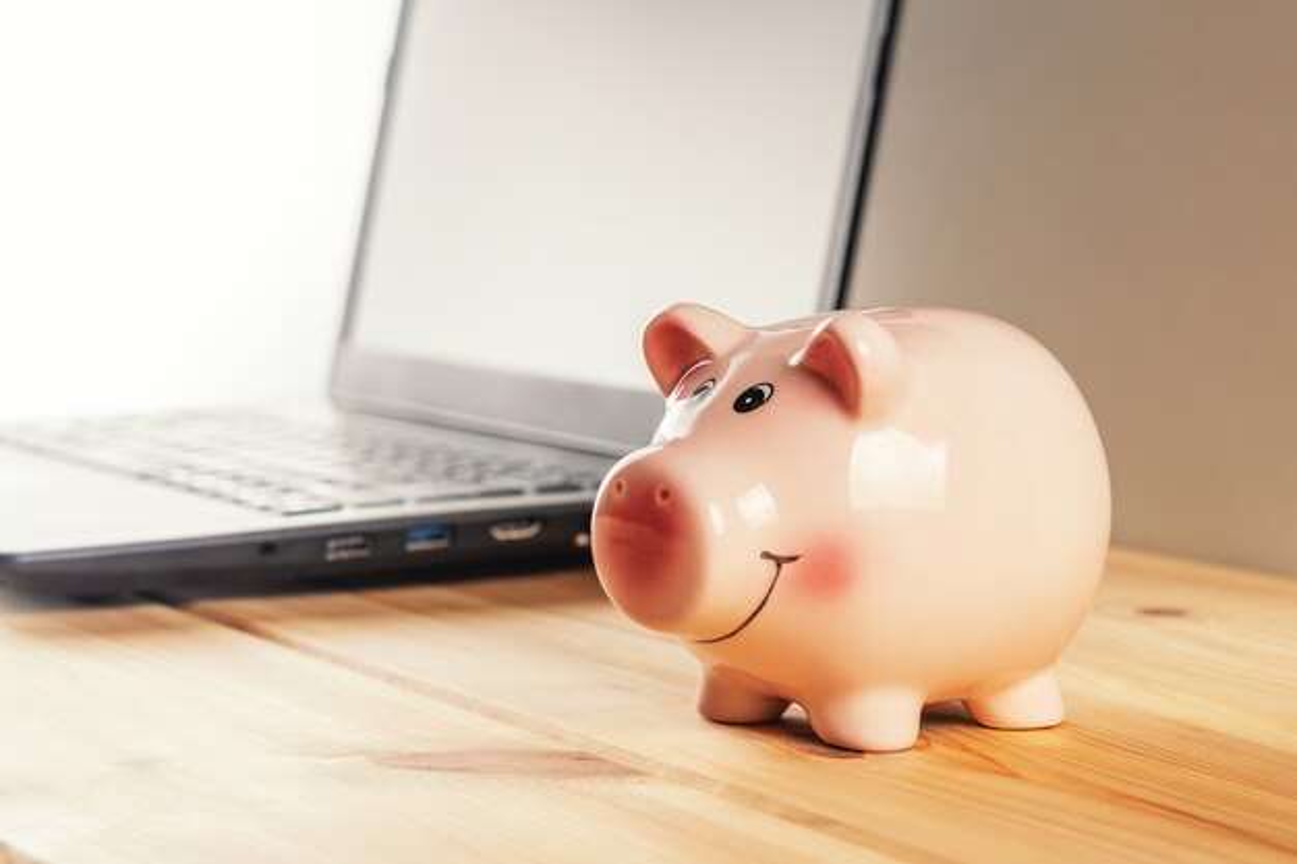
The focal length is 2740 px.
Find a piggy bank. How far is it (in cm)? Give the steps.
Position in the image: (862, 516)
Endpoints: (606, 479), (1103, 554)
Size in pixels = √((1103 − 606)² + (554 − 479)²) = 503 px
Physical size ≈ 11.5 cm
Depth = focal length × physical size ÷ size in pixels = 2740 × 11.5 ÷ 503 = 62.6 cm
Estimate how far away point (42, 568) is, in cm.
73.3
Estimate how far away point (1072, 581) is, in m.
0.645
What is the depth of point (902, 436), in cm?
62.5
